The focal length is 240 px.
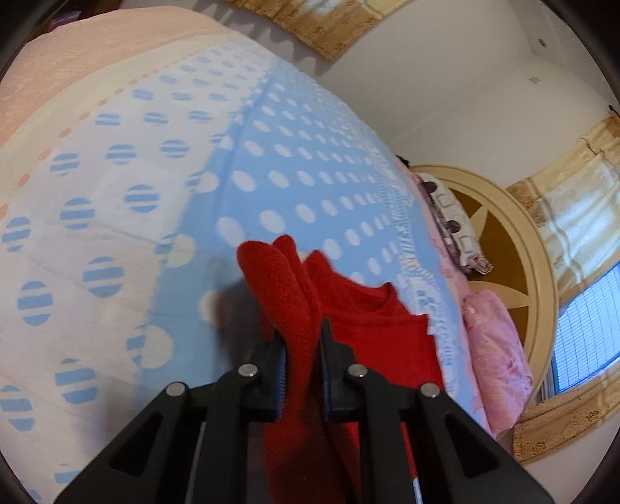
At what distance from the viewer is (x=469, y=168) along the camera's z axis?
1263 mm

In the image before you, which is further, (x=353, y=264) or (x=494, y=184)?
(x=494, y=184)

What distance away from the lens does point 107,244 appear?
11.5 cm

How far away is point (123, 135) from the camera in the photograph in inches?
5.72

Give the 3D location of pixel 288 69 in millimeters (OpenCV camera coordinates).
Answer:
(-58, -696, 639)

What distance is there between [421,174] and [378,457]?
1.426 meters

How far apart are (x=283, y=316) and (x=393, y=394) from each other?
0.197 ft

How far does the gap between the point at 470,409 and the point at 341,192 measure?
0.640m

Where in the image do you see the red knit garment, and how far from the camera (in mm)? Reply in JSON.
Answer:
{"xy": [371, 321], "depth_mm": 251}

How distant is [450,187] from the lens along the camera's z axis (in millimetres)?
1352

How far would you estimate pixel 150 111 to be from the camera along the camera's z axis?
0.176m

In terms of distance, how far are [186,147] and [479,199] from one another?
1585 mm

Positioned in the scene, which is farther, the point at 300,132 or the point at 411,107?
the point at 411,107

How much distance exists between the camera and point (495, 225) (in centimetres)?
103.3

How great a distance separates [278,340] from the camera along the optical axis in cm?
10.0

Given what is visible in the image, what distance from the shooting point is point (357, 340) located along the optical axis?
0.756 feet

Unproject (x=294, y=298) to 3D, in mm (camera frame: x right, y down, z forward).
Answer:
(-5, 17, 113)

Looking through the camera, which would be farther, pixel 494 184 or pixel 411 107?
pixel 411 107

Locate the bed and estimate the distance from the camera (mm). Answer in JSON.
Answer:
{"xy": [302, 163], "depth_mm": 343}
